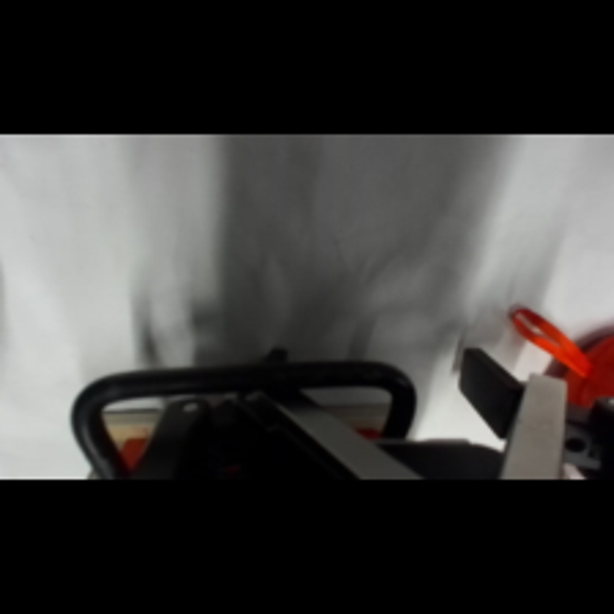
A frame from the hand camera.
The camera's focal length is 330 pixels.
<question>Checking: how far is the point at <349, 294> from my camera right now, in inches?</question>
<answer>about 5.6 inches</answer>
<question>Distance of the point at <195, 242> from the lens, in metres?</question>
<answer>about 0.126 metres</answer>
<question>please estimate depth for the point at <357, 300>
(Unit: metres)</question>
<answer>about 0.144 metres</answer>
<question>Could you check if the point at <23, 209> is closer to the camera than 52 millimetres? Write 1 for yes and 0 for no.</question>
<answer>0</answer>
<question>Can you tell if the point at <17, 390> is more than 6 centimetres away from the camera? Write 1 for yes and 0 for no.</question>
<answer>1</answer>
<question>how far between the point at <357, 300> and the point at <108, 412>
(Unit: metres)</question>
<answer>about 0.127 metres</answer>
